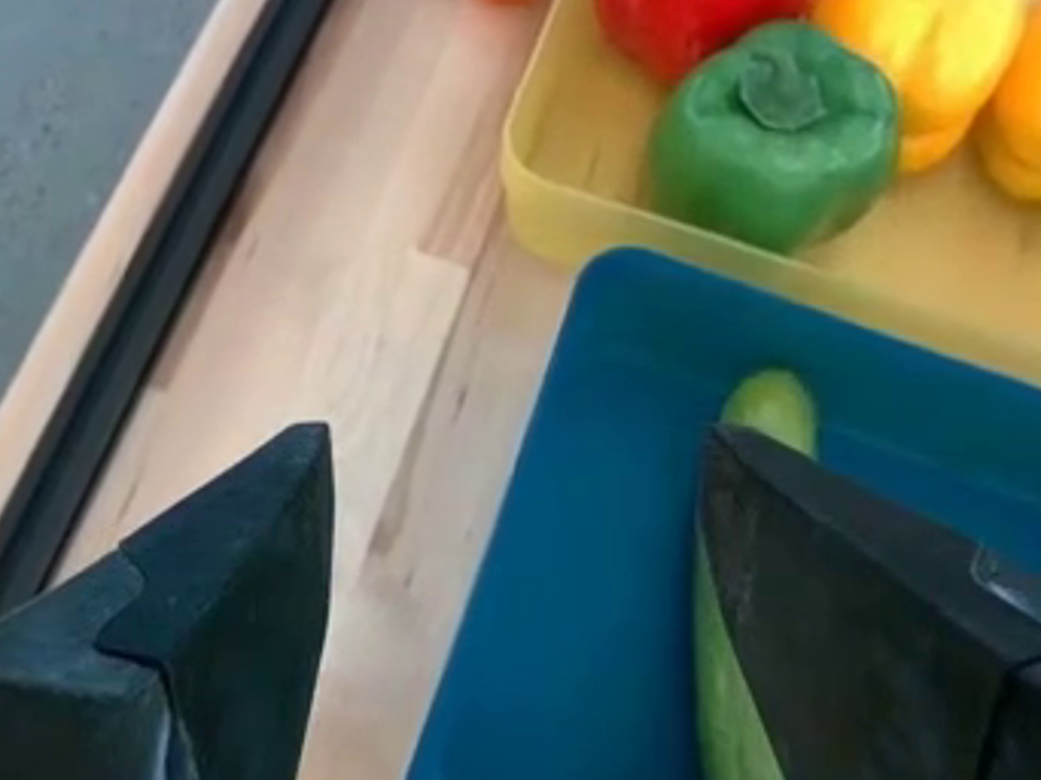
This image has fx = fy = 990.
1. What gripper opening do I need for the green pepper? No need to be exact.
~3 inches
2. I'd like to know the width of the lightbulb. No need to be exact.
No lightbulb in view, so I can't say.
